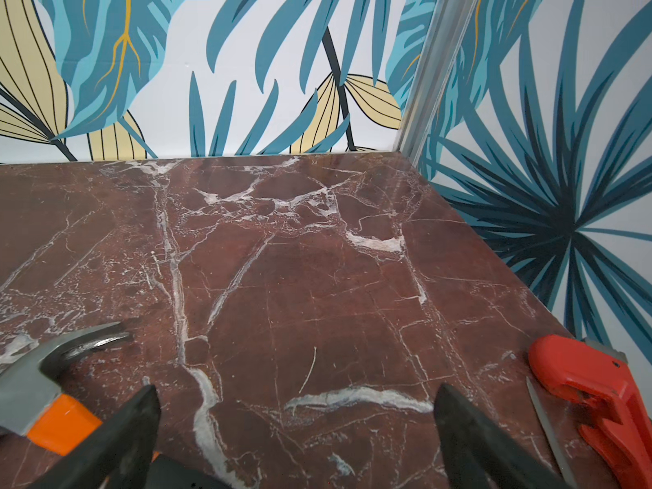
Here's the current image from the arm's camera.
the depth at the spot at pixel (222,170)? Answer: 36.1 cm
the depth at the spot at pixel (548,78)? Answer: 30.2 cm
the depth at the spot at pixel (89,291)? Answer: 21.1 cm
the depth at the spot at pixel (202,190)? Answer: 32.6 cm
